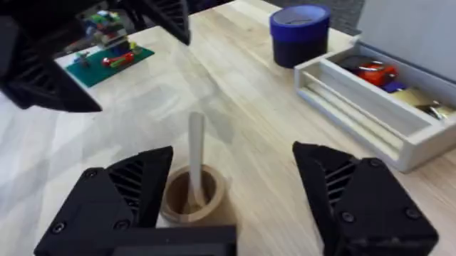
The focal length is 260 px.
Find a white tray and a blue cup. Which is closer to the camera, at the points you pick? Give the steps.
White tray: at (370, 99), depth ≈ 30.3 cm
Blue cup: at (299, 35), depth ≈ 39.6 cm
Compare the depths: 30.3 < 39.6
Closer: white tray
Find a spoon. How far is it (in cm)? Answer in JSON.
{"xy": [195, 160], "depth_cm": 22.7}
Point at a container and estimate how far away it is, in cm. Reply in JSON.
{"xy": [190, 193], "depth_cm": 23.9}
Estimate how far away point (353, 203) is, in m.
0.116
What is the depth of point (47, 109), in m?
0.490
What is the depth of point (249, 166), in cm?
29.8
